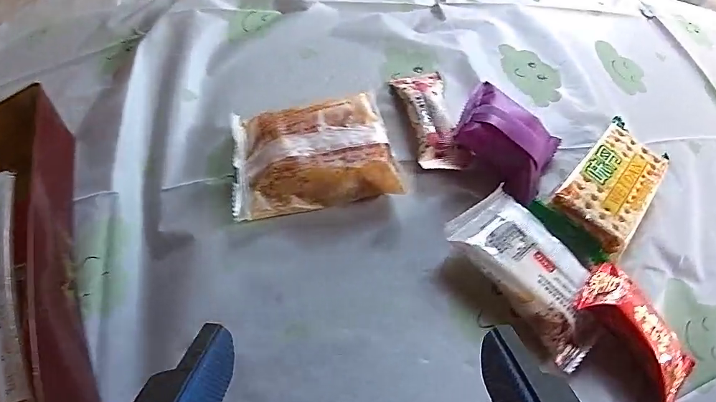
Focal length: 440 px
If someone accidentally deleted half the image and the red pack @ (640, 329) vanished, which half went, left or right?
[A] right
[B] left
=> [A]
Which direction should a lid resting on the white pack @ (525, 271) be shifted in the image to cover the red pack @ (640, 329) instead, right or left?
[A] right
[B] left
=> [A]
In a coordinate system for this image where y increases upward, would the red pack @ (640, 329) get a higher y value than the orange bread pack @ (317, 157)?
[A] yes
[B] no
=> [B]
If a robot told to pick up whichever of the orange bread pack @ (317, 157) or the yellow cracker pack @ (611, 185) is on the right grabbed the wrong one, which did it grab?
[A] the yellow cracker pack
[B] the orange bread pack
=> [B]
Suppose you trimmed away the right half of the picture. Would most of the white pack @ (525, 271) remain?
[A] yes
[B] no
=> [B]
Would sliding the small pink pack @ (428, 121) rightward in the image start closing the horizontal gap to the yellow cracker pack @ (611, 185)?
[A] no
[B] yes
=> [B]
